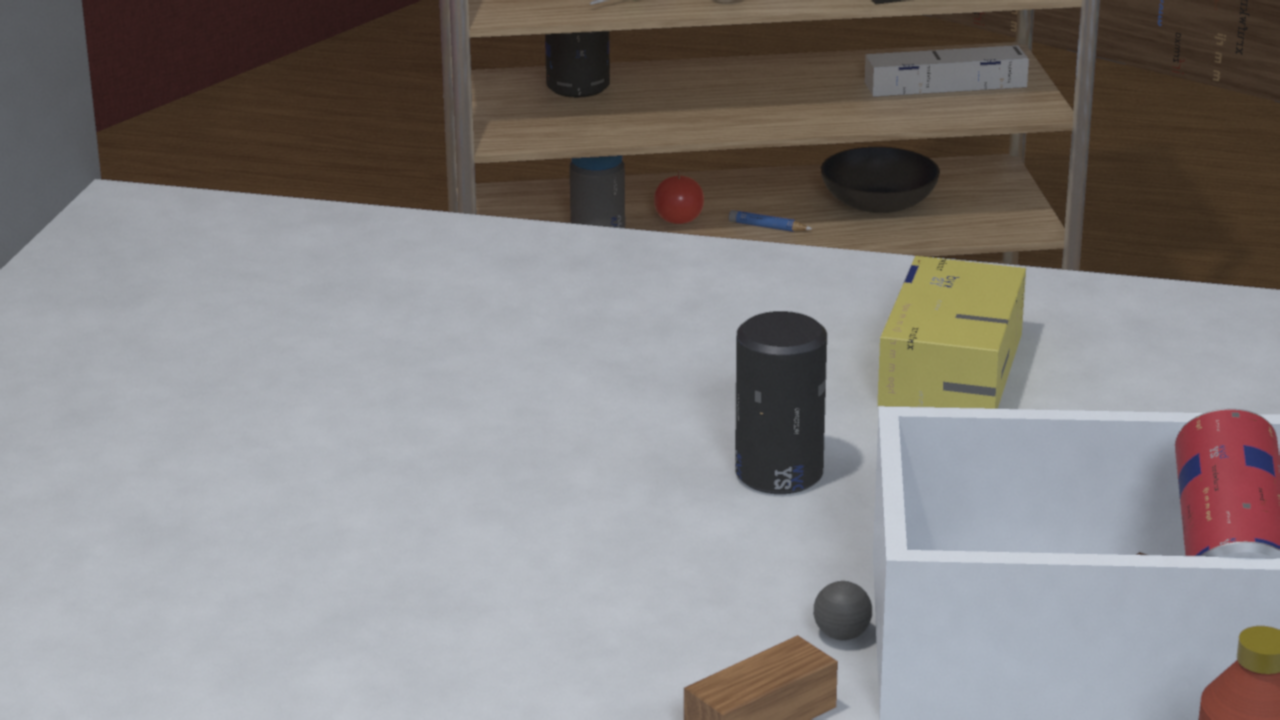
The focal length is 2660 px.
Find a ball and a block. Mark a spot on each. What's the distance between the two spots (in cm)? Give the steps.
Ball: at (842, 610), depth ≈ 176.1 cm
Block: at (768, 686), depth ≈ 167.1 cm
Difference across the image ≈ 6.6 cm
Depth difference = 176.1 - 167.1 = 9.0 cm
Total distance = sqrt(difference across the image^2 + depth difference^2) = sqrt(6.6^2 + 9.0^2) = 11.2 cm
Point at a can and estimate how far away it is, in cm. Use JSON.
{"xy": [1229, 485], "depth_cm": 167.7}
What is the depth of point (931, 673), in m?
1.684
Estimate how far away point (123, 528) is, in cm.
192.1
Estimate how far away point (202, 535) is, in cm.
191.1
